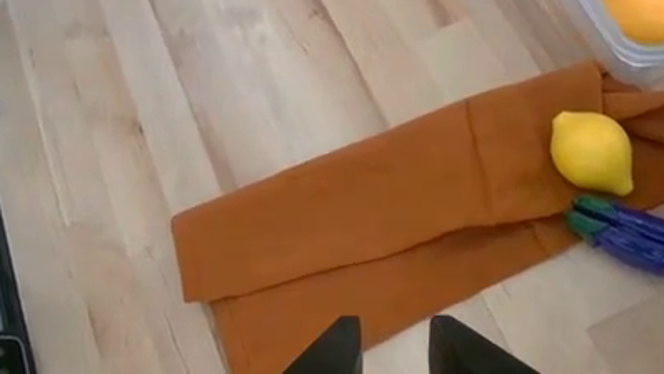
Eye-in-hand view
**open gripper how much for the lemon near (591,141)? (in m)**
0.05 m

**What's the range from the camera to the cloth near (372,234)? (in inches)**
15 in

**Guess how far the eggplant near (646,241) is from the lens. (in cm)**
32 cm

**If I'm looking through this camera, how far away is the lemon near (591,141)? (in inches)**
13 in

